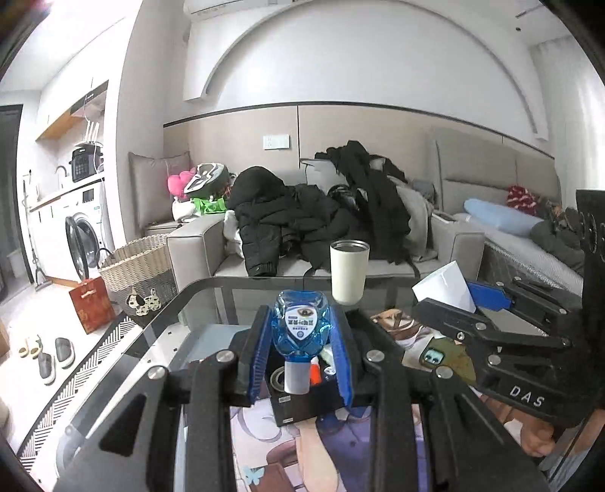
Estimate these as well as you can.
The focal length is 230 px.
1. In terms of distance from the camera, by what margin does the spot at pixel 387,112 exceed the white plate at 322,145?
no white plate in view
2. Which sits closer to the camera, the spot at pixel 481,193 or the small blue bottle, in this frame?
the small blue bottle
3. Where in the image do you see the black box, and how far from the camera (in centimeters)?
303,401, 21.5 centimetres
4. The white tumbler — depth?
about 47.0 centimetres
